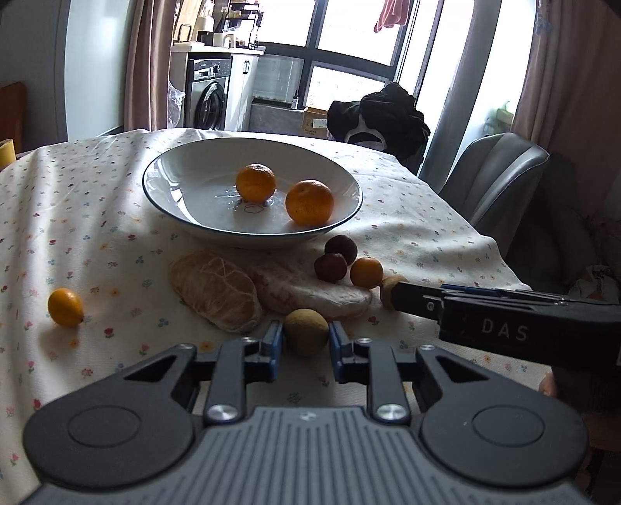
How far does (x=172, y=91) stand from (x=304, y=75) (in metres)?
1.649

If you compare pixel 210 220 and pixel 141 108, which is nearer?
pixel 210 220

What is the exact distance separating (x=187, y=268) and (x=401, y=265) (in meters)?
0.182

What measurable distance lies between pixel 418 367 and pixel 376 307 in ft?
0.388

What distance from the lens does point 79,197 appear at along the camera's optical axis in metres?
0.237

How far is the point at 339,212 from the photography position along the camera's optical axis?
25.2 cm

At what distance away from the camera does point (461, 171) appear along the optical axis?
3.555 ft

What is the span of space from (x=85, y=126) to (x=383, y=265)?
1054 millimetres

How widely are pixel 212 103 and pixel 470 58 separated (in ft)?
5.059

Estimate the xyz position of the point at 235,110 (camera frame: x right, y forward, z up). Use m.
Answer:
(-0.589, 2.115, 1.225)

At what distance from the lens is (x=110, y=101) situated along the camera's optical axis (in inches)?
30.72

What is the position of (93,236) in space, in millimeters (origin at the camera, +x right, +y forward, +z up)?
(-186, 201, 20)

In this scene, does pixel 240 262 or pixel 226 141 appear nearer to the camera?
pixel 240 262

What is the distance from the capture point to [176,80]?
47.93 inches

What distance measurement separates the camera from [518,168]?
70.1 centimetres

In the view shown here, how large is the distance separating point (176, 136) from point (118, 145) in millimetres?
100

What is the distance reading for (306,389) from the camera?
5.80 inches

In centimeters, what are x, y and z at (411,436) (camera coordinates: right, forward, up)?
(2.2, 5.0, -3.8)

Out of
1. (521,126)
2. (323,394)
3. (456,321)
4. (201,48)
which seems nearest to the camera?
(456,321)

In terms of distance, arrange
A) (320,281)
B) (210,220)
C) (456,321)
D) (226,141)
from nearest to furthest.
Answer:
(456,321) < (320,281) < (210,220) < (226,141)

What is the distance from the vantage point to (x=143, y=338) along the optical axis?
14.8 centimetres

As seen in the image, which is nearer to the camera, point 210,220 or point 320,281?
point 320,281

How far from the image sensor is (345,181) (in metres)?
0.291
